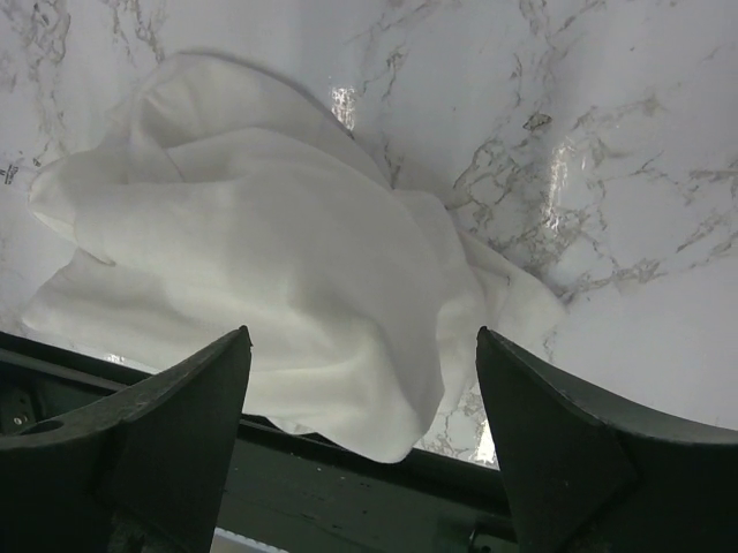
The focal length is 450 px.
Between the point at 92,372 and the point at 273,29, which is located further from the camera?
the point at 92,372

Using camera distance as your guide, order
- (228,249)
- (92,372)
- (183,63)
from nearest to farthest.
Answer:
(228,249), (183,63), (92,372)

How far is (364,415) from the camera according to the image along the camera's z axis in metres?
0.190

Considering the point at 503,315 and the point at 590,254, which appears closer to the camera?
the point at 590,254

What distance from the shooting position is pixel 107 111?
0.292m

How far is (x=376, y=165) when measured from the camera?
251 millimetres

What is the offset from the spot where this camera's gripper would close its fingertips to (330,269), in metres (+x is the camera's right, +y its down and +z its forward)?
(-0.013, -0.024, 0.040)

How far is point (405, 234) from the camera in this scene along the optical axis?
21.6 cm

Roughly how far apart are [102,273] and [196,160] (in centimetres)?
8.3

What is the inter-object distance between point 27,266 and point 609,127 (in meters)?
0.430

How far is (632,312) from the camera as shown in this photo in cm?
24.7

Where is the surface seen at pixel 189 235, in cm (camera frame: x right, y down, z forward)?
(-7.3, -1.7, 18.6)

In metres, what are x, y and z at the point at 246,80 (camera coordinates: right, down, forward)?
(-0.069, -0.113, 0.256)

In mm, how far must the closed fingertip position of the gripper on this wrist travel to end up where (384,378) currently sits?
42

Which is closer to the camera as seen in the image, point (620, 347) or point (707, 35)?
point (707, 35)

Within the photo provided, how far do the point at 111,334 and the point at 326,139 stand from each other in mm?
156

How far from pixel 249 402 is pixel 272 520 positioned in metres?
0.235

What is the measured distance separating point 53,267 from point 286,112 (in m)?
0.250

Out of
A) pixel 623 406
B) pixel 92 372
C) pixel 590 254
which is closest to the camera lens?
pixel 623 406

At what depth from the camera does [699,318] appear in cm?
23.8

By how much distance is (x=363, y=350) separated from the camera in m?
0.182

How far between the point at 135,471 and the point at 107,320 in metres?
0.191

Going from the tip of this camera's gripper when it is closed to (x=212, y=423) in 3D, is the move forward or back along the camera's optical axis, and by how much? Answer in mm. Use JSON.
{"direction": "back", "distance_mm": 35}

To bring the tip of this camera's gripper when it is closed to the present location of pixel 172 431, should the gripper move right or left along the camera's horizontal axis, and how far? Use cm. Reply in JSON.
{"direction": "left", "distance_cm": 3.7}

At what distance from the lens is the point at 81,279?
25.3 cm

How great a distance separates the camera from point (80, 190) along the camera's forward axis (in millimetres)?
218

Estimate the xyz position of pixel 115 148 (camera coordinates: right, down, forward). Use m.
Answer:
(-0.141, -0.073, 0.252)
